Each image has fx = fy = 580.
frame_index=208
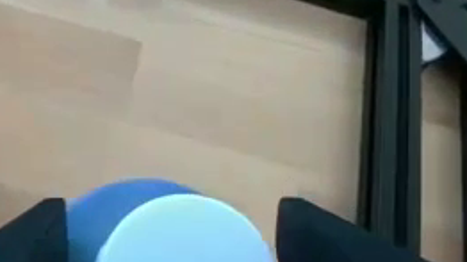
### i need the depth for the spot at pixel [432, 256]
11.2in.

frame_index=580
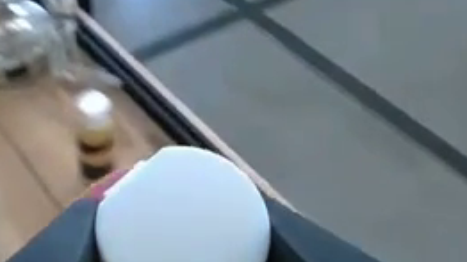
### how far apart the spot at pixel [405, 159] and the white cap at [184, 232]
approx 70.6in

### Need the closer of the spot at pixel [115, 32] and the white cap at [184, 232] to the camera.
The white cap at [184, 232] is closest.

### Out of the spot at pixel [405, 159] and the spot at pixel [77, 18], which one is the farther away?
That would be the spot at pixel [405, 159].

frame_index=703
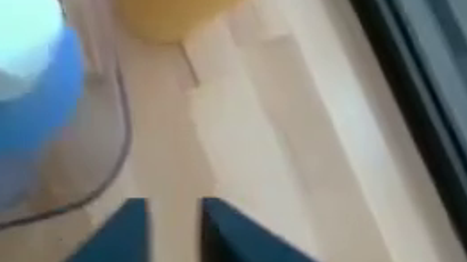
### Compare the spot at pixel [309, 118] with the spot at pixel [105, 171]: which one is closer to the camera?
The spot at pixel [105, 171] is nearer.

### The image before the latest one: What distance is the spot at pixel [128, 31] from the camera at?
It's 81.9in away.

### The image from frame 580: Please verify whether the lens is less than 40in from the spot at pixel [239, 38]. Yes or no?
No

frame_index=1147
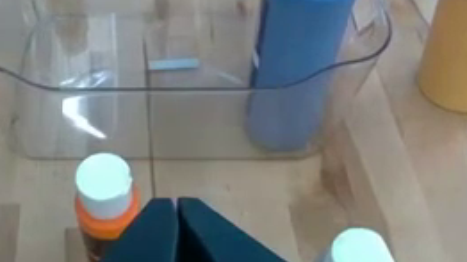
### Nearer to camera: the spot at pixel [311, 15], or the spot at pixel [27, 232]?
The spot at pixel [311, 15] is closer to the camera.

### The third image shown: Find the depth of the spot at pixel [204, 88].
Approximately 13.0in.

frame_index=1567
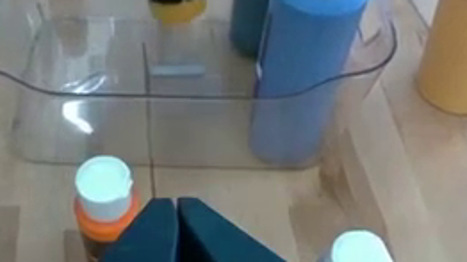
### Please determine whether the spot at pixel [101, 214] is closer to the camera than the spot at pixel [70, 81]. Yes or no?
Yes

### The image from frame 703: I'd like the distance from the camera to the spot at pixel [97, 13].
Roughly 12.3in.

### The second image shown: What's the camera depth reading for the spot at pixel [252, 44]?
About 83.1in.

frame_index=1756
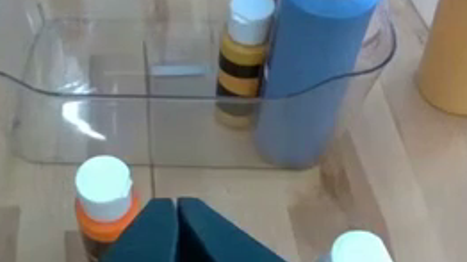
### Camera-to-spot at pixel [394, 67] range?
It's 18.5in away.

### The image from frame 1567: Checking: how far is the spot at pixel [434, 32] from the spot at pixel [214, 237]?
14.3in or so.

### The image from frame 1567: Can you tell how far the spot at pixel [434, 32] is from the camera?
Looks like 16.4in.

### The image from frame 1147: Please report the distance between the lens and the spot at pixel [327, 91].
The camera is 13.2in from the spot at pixel [327, 91].

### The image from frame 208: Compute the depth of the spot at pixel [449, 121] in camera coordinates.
12.5in, roughly.

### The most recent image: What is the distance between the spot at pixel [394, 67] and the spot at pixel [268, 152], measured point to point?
My estimate is 5.7in.

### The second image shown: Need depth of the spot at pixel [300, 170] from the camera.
Estimated at 67.8in.

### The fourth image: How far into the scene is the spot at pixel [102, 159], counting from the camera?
I'd estimate 10.9in.

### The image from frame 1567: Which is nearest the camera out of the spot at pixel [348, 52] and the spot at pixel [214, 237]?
The nearer one is the spot at pixel [214, 237].

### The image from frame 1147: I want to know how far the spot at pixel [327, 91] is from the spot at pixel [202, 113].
It's about 2.8in.

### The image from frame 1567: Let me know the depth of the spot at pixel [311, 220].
It's roughly 15.1in from the lens.

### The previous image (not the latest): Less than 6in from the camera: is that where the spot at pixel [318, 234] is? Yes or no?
No

